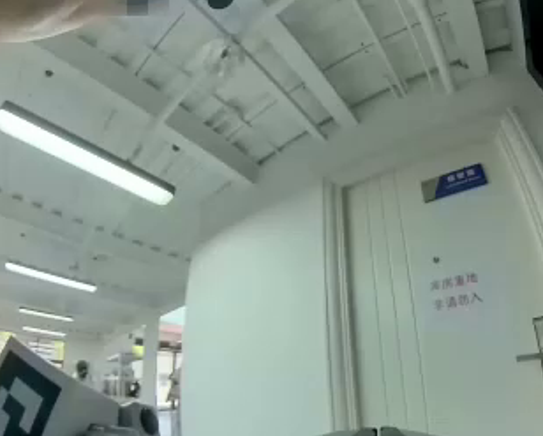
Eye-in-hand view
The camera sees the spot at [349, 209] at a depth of 131 cm.
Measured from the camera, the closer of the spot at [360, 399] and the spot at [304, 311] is the spot at [360, 399].
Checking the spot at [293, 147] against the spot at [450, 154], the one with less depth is the spot at [450, 154].
